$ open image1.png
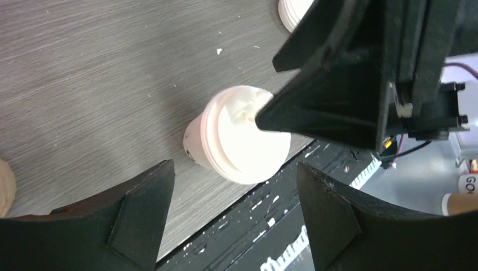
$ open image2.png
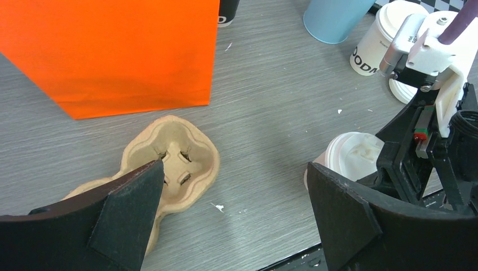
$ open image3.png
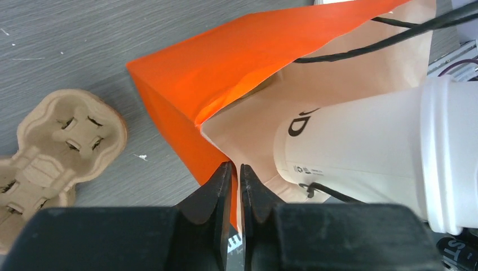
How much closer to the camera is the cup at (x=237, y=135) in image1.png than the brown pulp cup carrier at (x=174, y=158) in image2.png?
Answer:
5.3 inches.
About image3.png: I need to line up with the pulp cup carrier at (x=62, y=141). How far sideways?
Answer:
Left by 9.4 inches.
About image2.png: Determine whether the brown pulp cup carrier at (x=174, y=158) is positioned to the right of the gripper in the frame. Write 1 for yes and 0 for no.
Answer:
0
